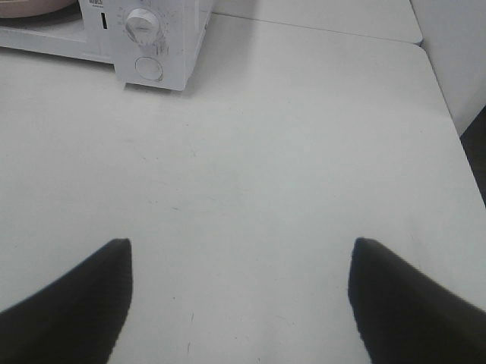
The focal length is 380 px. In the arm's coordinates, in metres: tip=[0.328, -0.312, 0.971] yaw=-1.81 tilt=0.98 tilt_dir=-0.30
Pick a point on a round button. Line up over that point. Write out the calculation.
Round button: at (149, 68)
Where the gripper would land: below the picture
Error right in the picture ≈ -0.095 m
Error up in the picture ≈ 0.345 m
Picture right, in the arm's axes = (cos(yaw), sin(yaw)) = (cos(-1.81), sin(-1.81)) = (-0.237, -0.972)
Picture up, in the arm's axes = (-sin(yaw), cos(yaw)) = (0.972, -0.237)
Move = error right × picture right + error up × picture up = -0.095 × (-0.237, -0.972) + 0.345 × (0.972, -0.237) = (0.358, 0.011) m
New position = tip + move = (0.328, -0.312) + (0.358, 0.011) = (0.686, -0.301) m
Distance to move = √(0.358² + 0.011²) = 0.358 m
Lined up before moving (within 0.02 m)? 0.358 ≥ 0.02, so no
